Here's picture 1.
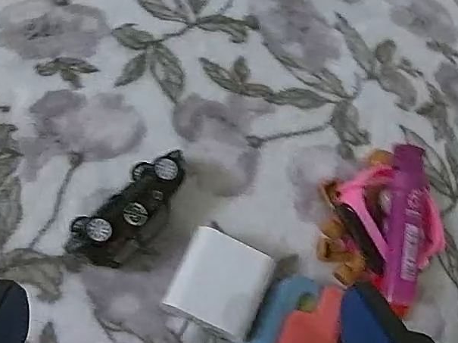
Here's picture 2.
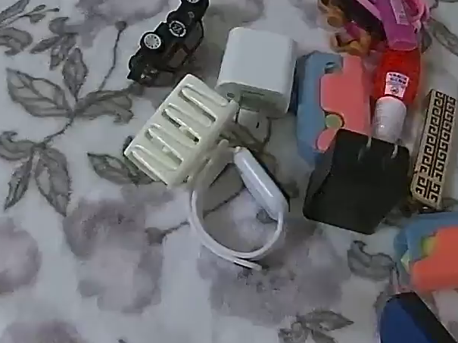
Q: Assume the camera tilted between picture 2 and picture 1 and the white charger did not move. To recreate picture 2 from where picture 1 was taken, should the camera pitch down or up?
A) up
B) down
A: B) down
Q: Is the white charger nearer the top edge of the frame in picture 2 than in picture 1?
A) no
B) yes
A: B) yes
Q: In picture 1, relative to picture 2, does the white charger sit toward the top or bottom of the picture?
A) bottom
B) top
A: A) bottom
